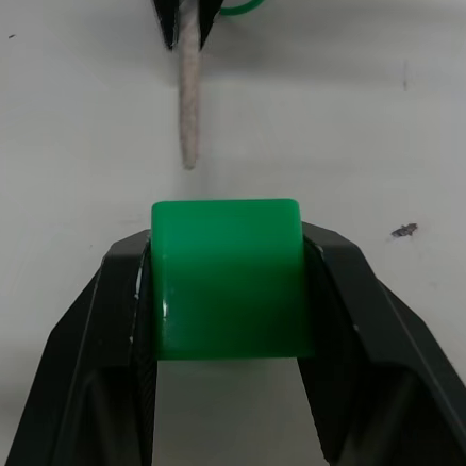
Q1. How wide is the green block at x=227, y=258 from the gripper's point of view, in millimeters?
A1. 27mm

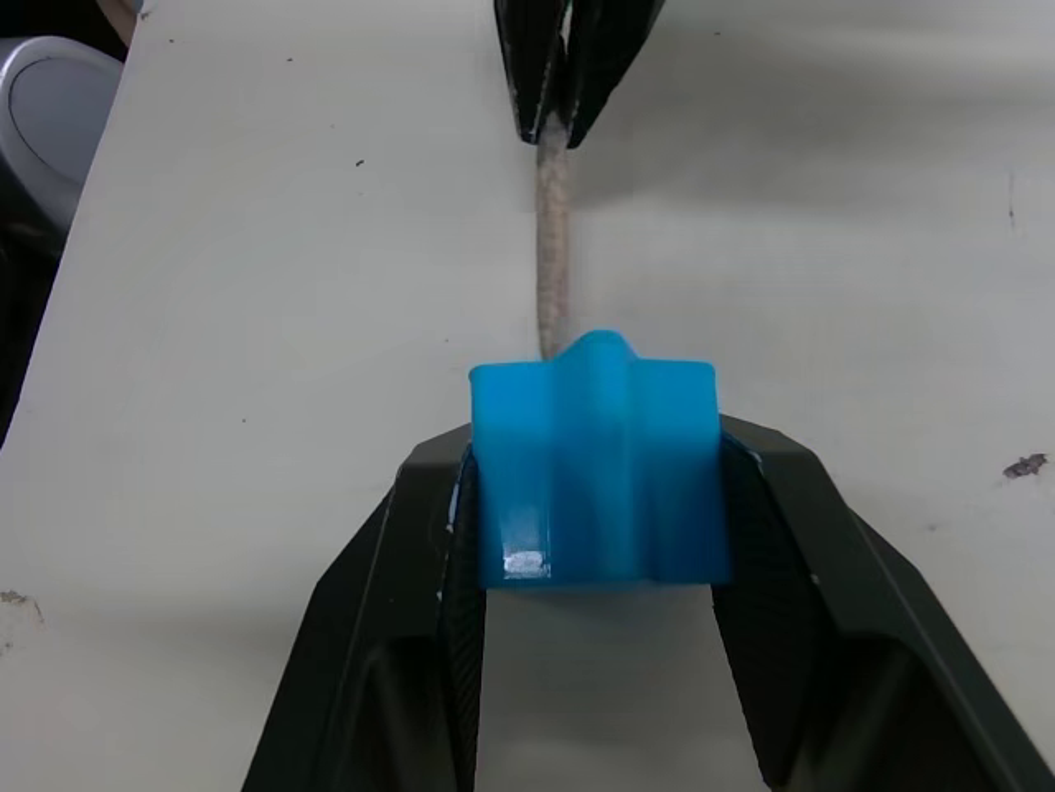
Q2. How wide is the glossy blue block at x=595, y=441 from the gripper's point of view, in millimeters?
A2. 30mm

